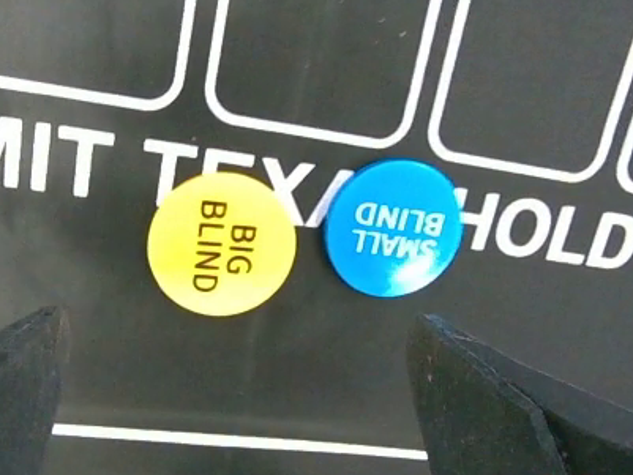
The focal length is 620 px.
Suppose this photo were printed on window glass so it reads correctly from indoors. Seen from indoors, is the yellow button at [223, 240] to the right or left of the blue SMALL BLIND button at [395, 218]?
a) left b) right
a

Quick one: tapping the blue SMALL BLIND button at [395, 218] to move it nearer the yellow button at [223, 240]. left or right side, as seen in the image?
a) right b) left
a

